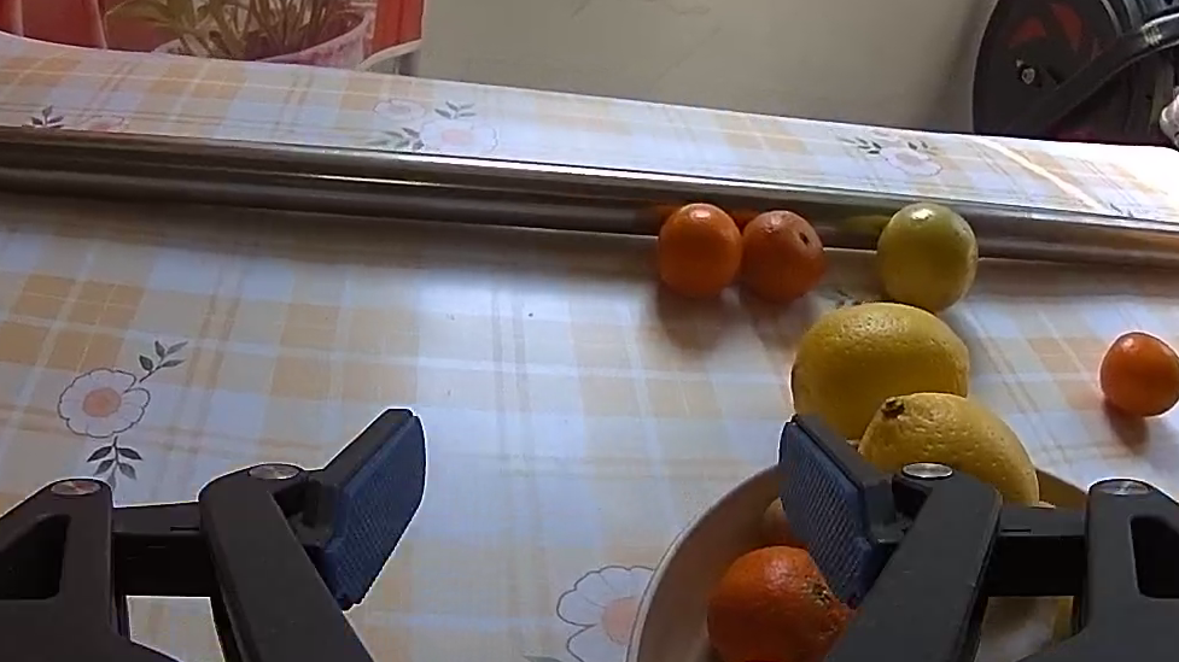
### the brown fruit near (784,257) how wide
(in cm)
3.6 cm.

